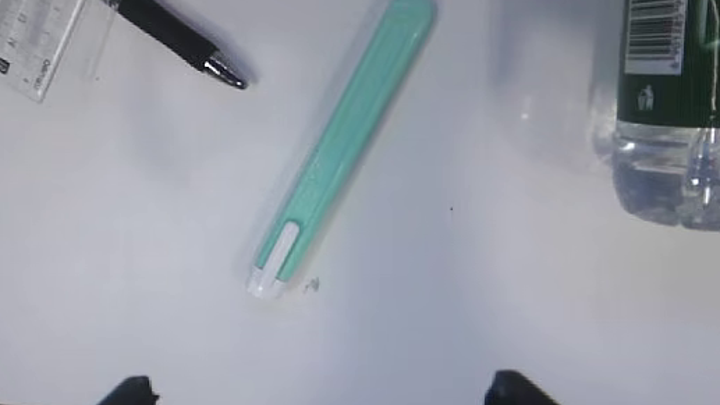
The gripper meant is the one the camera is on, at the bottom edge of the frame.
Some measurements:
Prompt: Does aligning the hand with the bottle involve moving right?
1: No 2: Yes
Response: 2

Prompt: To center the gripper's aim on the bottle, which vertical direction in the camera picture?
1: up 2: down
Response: 1

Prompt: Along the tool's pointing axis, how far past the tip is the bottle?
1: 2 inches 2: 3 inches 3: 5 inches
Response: 2

